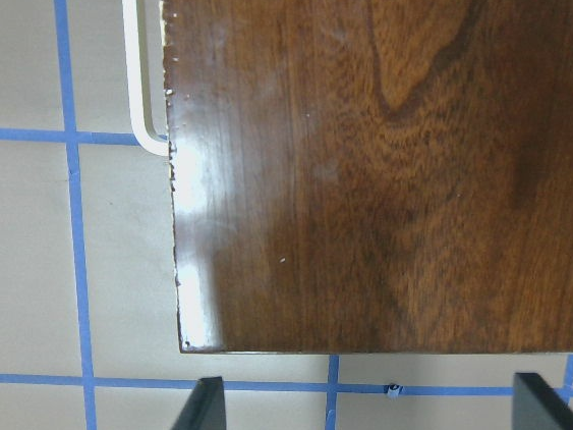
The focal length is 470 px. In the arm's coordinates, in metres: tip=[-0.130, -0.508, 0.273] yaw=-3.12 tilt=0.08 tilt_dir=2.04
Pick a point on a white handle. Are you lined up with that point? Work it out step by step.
White handle: pixel (148, 138)
Where the gripper would land: (348, 302)
Offset right in the picture ≈ -0.108 m
Offset up in the picture ≈ 0.082 m
Picture right, in the arm's axes = (cos(yaw), sin(yaw)) = (cos(-3.12), sin(-3.12)) = (-1.000, -0.022)
Picture up, in the arm's axes = (-sin(yaw), cos(yaw)) = (0.022, -1.000)
Move = offset right × picture right + offset up × picture up = -0.108 × (-1.000, -0.022) + 0.082 × (0.022, -1.000) = (0.110, -0.080) m
New position = tip + move = (-0.130, -0.508) + (0.110, -0.080) = (-0.020, -0.588) m
Distance to move = √(0.110² + (-0.080)²) = 0.136 m
Lined up (within 0.02 m)? 0.136 ≥ 0.02, so no
